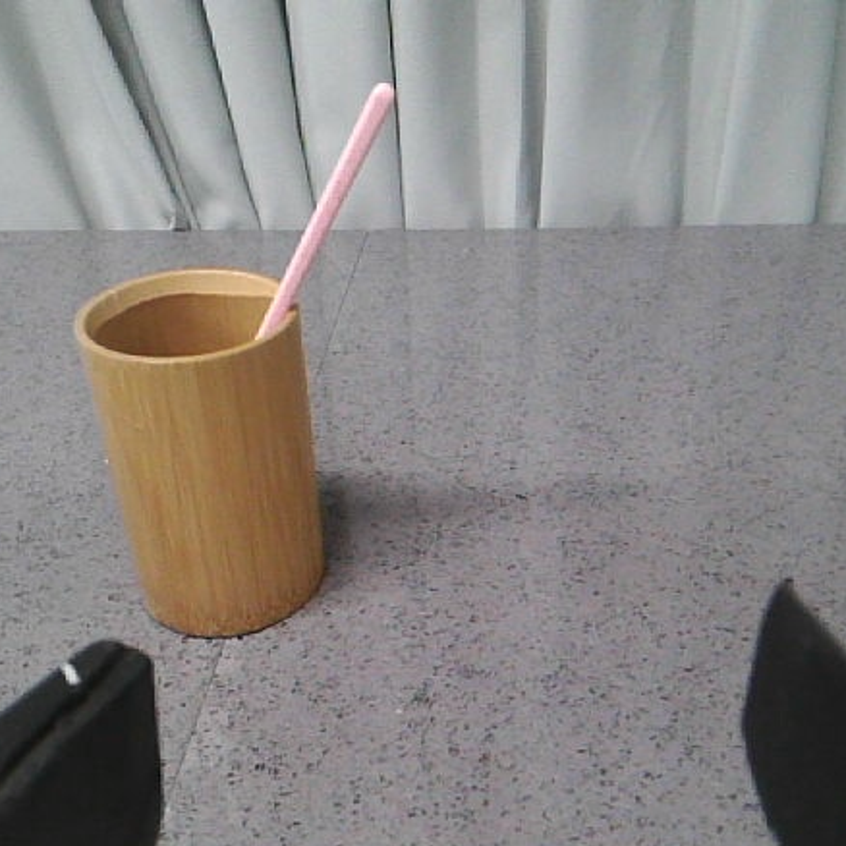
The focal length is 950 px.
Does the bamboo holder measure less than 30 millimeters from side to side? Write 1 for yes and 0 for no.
0

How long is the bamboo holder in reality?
approx. 151 millimeters

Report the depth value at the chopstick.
approx. 335 millimeters

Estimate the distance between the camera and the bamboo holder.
approx. 346 millimeters

